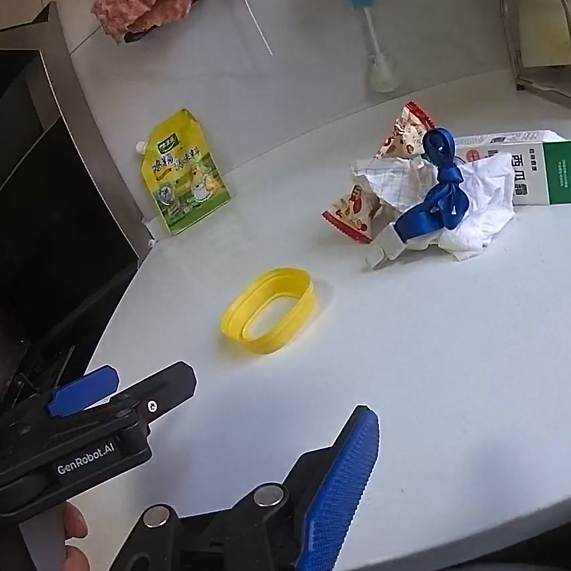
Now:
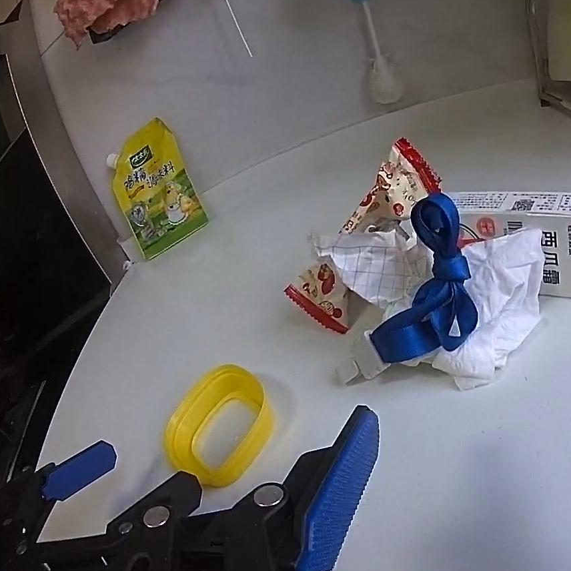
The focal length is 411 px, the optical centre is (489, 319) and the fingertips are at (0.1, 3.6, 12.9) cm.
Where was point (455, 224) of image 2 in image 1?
[452, 147]
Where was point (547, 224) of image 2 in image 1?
[515, 149]
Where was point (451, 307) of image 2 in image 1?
[451, 199]
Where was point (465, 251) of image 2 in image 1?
[459, 166]
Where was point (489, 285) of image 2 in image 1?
[476, 190]
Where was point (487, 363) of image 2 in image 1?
[478, 239]
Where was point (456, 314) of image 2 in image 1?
[454, 203]
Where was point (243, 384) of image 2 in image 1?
[289, 284]
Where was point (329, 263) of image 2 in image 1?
[362, 182]
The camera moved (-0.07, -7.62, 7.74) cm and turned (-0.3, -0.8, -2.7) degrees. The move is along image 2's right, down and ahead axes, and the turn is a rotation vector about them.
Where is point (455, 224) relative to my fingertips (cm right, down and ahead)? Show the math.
Same point in image 1: (452, 147)
Lens distortion: too large to triangulate
Estimated depth ≈ 17.8 cm
Right of the camera = (x - centre x) × depth / focal length = (455 - 489) × 17.8 / 411 = -1.5 cm
Down from the camera = (y - centre y) × depth / focal length = (224 - 319) × 17.8 / 411 = -4.1 cm
Offset = (right, down, depth) - fingertips = (-1.5, -4.1, 17.8) - (0.1, 3.6, 12.9) = (-1.6, -7.7, 4.9) cm
Between the fingers? no
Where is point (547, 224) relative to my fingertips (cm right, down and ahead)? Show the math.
Same point in image 1: (515, 149)
Lens distortion: too large to triangulate
Estimated depth ≈ 20.3 cm
Right of the camera ≈ 3.0 cm
Down from the camera ≈ -4.8 cm
Offset = (right, down, depth) - fingertips = (3.0, -4.8, 20.3) - (0.1, 3.6, 12.9) = (2.9, -8.4, 7.4) cm
Between the fingers? no
